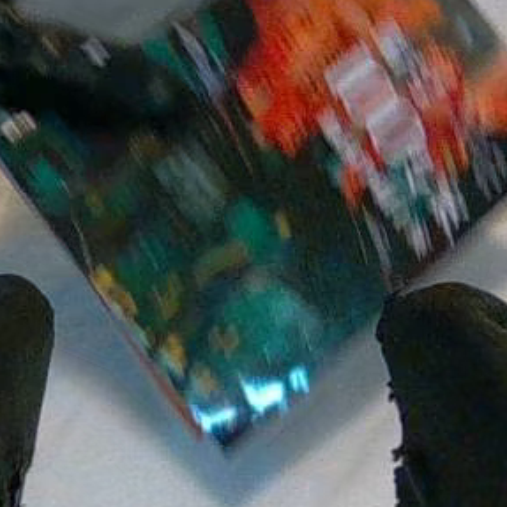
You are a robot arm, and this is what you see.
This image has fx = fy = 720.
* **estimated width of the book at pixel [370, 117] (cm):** 13.8
